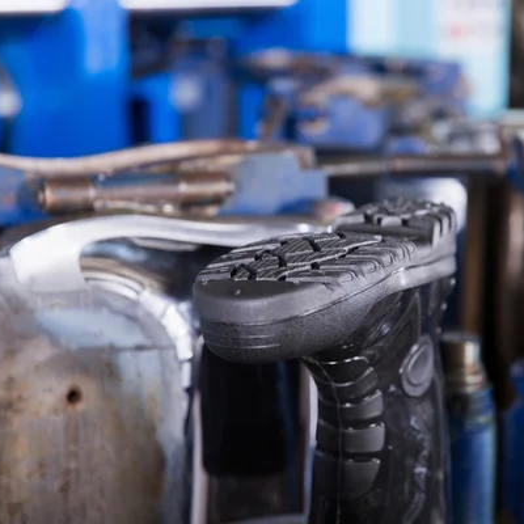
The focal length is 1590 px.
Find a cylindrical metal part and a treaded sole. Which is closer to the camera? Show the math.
Cylindrical metal part: at (132, 191), depth ≈ 160.9 cm
Treaded sole: at (320, 279), depth ≈ 129.8 cm
Depths: 129.8 < 160.9
Closer to the camera: treaded sole
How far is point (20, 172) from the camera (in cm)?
158.3
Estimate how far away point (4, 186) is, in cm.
157.5
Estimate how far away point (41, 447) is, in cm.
146.9
